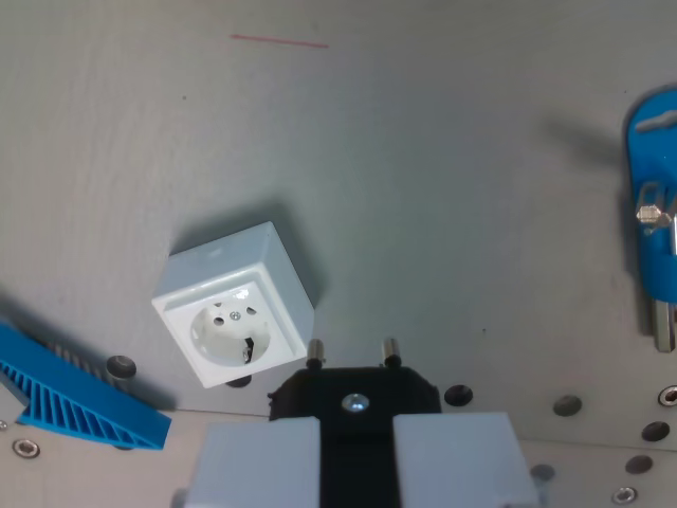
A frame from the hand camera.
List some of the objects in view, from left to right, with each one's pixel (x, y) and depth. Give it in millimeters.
blue plastic holder: [66, 399]; 367 mm
white power socket: [236, 306]; 327 mm
blue plastic holder: [653, 153]; 309 mm

